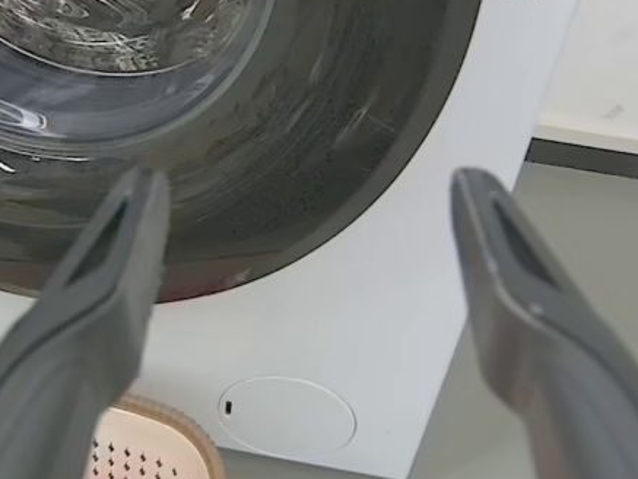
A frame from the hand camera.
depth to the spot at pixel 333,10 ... 35 centimeters
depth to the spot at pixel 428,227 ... 47 centimeters
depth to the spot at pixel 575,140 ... 109 centimeters
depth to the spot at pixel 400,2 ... 33 centimeters
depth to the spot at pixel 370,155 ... 38 centimeters
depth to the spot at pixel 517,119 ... 41 centimeters
